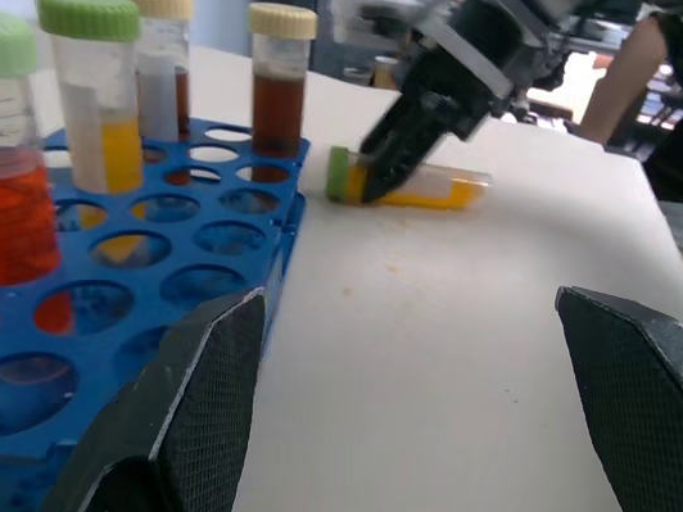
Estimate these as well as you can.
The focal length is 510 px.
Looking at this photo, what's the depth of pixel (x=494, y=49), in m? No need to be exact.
0.28m.
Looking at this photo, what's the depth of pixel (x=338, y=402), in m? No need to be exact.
0.19m.
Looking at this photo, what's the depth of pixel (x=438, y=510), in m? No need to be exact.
0.16m.
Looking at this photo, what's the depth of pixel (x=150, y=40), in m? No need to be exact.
0.26m.
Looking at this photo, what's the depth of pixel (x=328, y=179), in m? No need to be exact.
0.34m.
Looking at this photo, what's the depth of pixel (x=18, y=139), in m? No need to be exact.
0.15m.
